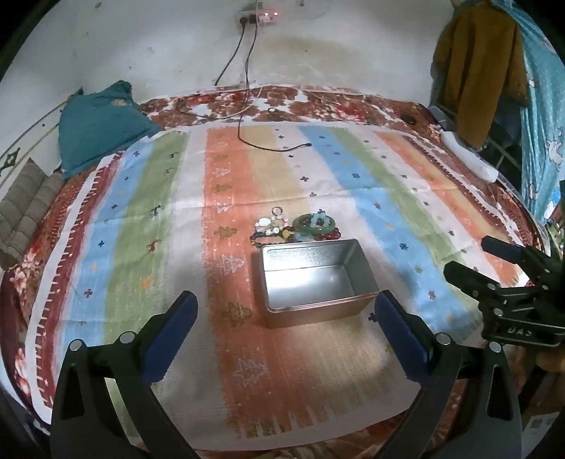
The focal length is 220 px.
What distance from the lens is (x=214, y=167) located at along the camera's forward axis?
1.631ft

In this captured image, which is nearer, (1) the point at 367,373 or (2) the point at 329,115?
(1) the point at 367,373

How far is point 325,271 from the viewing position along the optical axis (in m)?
0.33

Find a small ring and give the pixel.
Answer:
(277, 210)

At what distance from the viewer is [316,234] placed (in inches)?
15.06

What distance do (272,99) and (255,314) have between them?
893 mm

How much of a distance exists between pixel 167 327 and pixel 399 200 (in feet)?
1.78

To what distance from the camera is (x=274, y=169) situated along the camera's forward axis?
0.51 metres

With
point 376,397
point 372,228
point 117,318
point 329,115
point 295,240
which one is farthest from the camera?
point 329,115

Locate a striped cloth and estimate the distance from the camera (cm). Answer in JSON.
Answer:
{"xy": [141, 212], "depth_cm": 37.7}

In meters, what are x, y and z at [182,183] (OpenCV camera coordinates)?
(-0.234, -0.113, 0.443)

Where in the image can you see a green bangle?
(305, 227)

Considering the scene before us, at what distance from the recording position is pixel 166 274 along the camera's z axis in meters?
0.30

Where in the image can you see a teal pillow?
(98,123)

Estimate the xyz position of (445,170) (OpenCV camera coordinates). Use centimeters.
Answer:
(64.5, -25.4, 68.3)

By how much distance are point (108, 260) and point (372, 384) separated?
46.3cm

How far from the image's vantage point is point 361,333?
26.8 cm

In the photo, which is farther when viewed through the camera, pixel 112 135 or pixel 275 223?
pixel 112 135

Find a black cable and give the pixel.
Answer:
(239, 125)

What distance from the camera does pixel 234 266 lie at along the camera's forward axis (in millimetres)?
322

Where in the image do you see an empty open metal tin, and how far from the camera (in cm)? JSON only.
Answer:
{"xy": [348, 259], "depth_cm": 32.4}

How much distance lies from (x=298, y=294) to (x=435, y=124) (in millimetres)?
1269

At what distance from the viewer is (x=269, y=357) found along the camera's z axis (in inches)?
9.35
